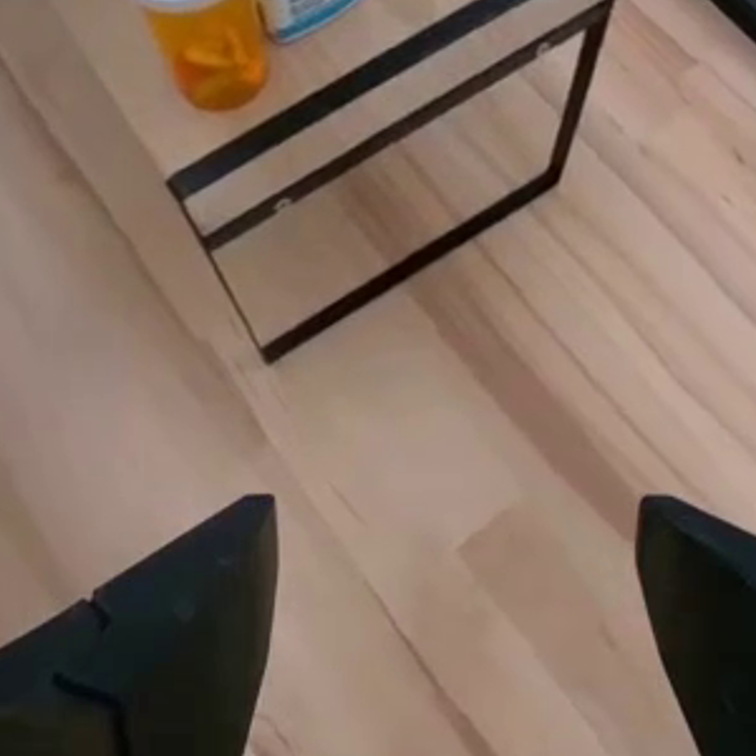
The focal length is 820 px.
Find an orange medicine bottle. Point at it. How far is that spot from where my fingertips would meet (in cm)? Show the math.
Where the fingertips would meet: pixel (469, 526), depth ≈ 10.9 cm
Orange medicine bottle: pixel (212, 54), depth ≈ 30.7 cm
Forward = object depth - fingertip depth = 30.7 - 10.9 = 19.8 cm
Right of the fingertips ≈ -7.7 cm
Down from the fingertips ≈ -14.3 cm
Distance = sqrt(forward^2 + right^2 + down^2) = sqrt(19.8^2 + (-7.7)^2 + (-14.3)^2) = 25.6 cm
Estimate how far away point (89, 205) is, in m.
0.489
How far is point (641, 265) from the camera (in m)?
0.469
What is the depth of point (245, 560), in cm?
8.7
